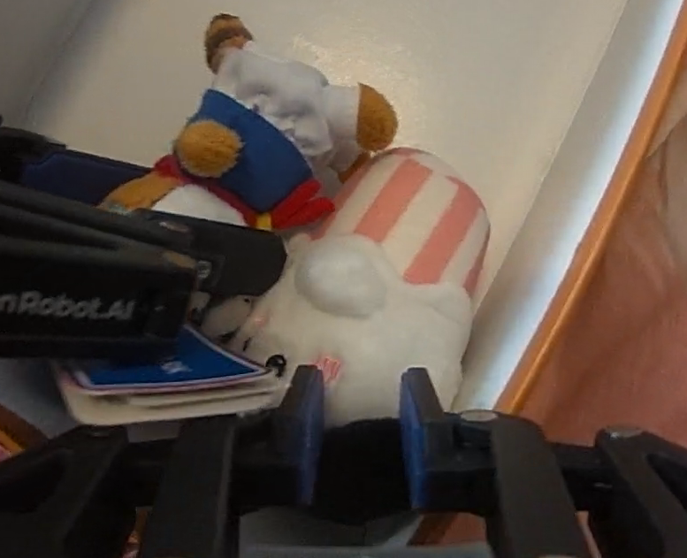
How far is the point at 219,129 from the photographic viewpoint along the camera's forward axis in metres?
0.171

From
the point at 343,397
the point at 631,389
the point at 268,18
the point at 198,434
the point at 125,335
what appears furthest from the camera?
the point at 268,18

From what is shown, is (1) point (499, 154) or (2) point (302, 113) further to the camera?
(1) point (499, 154)

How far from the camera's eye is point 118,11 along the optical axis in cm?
26.0

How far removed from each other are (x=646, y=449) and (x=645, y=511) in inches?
0.75

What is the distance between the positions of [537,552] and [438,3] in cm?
23.6

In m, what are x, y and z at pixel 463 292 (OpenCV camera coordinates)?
(0.036, 0.004, 0.197)

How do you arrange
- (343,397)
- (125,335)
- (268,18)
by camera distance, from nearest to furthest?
(125,335), (343,397), (268,18)

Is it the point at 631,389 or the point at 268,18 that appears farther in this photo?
the point at 268,18

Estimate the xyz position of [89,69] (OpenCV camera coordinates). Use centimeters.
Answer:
(-11.0, -8.8, 26.0)

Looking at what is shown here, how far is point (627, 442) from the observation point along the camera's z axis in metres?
0.087

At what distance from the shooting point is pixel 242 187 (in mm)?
182

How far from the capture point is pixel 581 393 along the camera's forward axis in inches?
8.11

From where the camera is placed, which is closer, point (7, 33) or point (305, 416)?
point (305, 416)

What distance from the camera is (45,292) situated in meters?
0.100

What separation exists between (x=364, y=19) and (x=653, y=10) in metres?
0.118

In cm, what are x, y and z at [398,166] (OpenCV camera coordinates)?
(1.7, -3.5, 20.5)

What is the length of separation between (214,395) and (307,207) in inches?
3.13

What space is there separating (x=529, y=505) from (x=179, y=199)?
129mm

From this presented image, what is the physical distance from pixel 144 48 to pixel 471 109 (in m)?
0.138

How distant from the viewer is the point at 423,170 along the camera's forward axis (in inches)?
8.11

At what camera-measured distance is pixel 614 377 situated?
0.196m

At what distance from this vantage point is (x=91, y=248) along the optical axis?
0.364 feet
